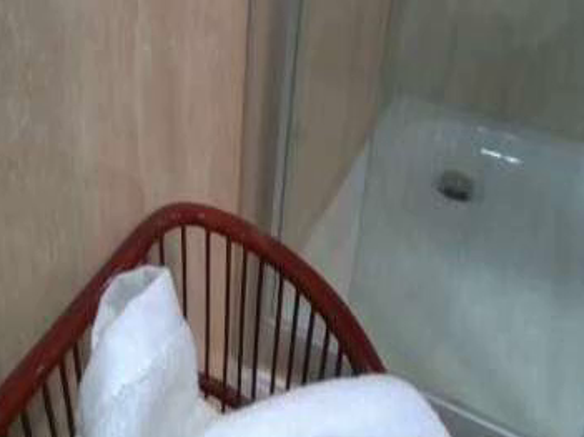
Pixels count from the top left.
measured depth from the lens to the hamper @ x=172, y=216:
0.406 meters.
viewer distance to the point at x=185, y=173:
0.463 meters.
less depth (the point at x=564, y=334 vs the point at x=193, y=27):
The point at x=193, y=27.
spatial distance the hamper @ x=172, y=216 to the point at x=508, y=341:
0.342 meters.
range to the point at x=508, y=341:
0.549 meters.
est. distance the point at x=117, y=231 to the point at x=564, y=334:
0.409 meters.
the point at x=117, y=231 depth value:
0.382 meters.
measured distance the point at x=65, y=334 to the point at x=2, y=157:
0.094 meters.
